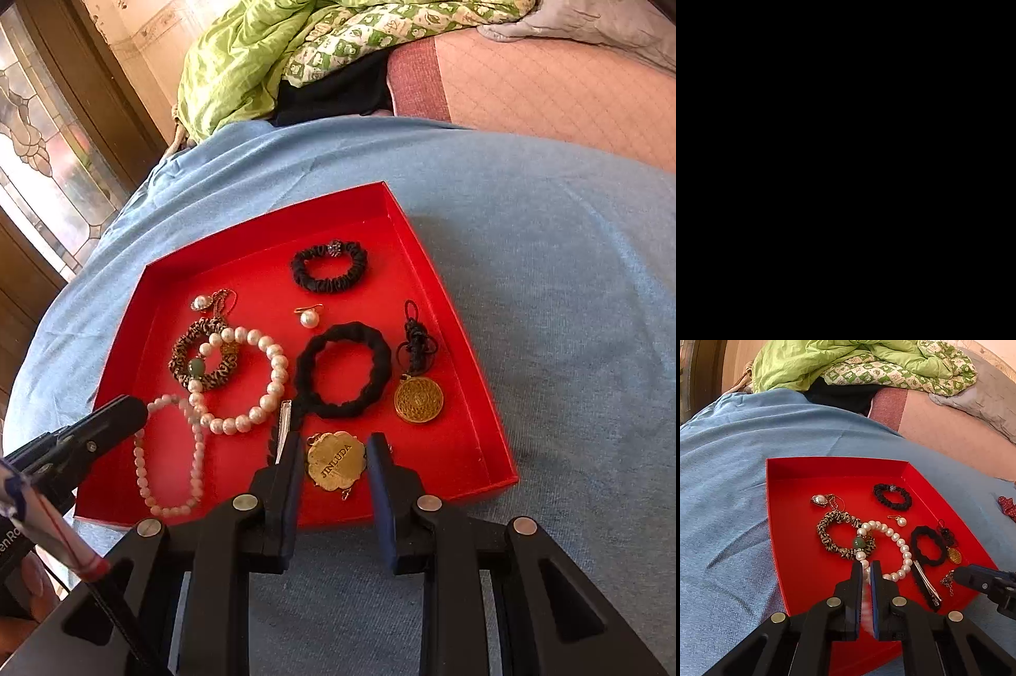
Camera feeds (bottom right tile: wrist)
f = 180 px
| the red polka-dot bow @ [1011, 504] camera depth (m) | 0.345 |
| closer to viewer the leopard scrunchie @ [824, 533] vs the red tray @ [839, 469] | leopard scrunchie |
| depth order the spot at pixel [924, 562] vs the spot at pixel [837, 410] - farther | spot at pixel [837, 410] |
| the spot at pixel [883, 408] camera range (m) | 0.538 |
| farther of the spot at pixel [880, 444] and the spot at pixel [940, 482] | spot at pixel [880, 444] |
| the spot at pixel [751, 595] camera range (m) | 0.122 |
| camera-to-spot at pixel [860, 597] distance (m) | 0.082 |
